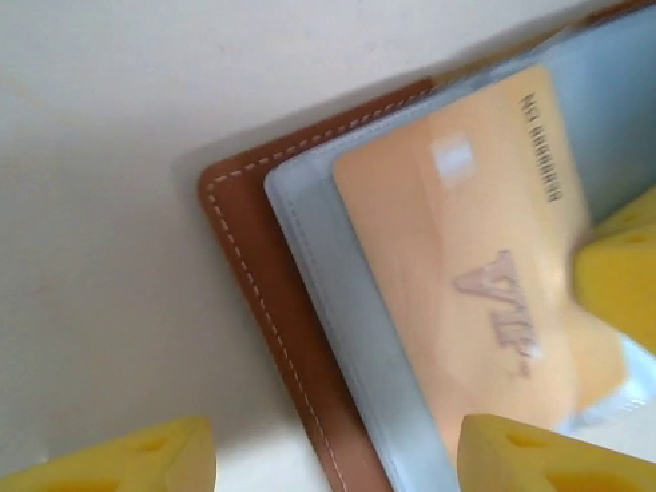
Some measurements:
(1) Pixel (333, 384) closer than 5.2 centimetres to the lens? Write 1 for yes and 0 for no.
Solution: 0
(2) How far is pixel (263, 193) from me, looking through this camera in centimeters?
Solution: 10.8
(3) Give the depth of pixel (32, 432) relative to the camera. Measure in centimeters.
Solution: 10.2
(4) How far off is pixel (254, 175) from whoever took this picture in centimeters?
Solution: 10.7
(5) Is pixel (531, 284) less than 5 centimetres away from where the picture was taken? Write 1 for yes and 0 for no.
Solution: 0
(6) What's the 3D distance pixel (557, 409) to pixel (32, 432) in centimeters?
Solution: 11.8
